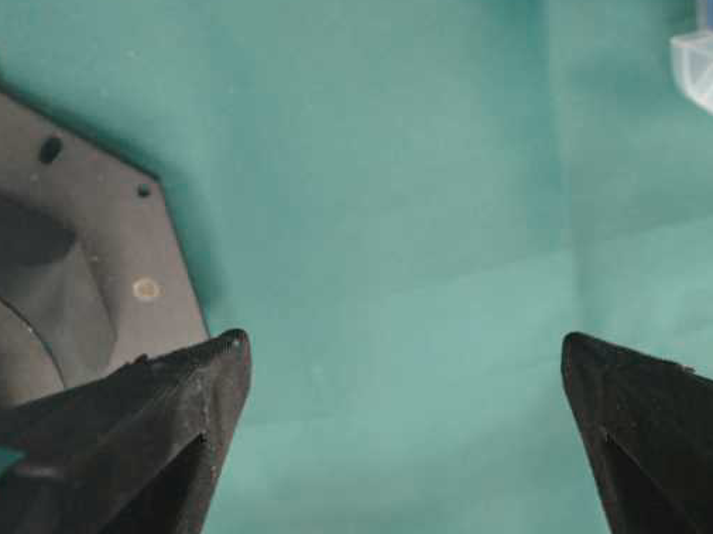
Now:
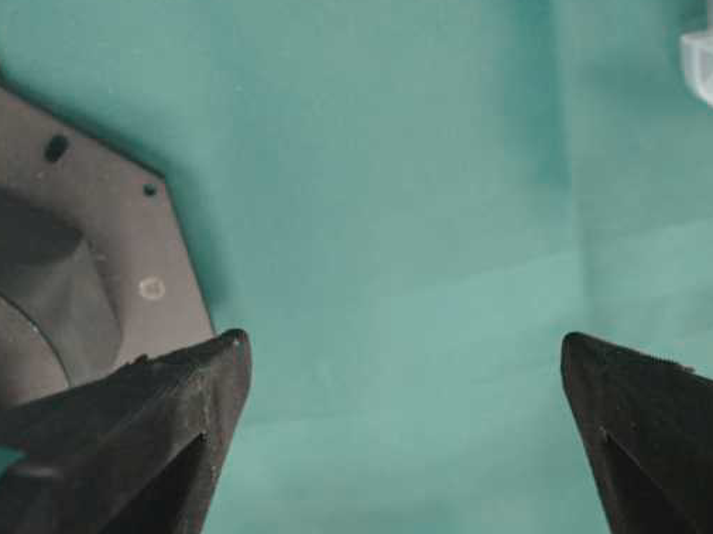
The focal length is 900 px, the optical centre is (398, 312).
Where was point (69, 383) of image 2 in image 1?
[65, 384]
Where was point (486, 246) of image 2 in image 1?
[478, 247]
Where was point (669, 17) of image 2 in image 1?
[659, 19]
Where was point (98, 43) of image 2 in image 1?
[91, 45]
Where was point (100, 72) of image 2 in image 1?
[94, 74]
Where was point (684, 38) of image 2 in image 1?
[673, 40]
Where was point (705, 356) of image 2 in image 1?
[697, 355]
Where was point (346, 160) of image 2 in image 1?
[339, 161]
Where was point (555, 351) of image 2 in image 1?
[550, 350]
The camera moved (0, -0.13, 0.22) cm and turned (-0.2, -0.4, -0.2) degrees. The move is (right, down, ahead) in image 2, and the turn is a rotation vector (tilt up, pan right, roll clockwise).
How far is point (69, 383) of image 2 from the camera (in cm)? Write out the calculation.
Match in image 1: (65, 384)
Lens distortion: small
Corrected for the turn = (65, 384) rotated by (0.2, 0.4, 0.2) degrees = (72, 380)
Disparity in x = 72 − 69 = 3 px, too small to triangulate
Depth by eye ≈ 37.3 cm
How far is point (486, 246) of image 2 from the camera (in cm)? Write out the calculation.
Match in image 1: (478, 247)
Lens distortion: small
Corrected for the turn = (478, 247) rotated by (0.2, 0.4, 0.2) degrees = (485, 244)
Disparity in y = 244 − 246 = -2 px, too small to triangulate
Depth by eye ≈ 44.0 cm
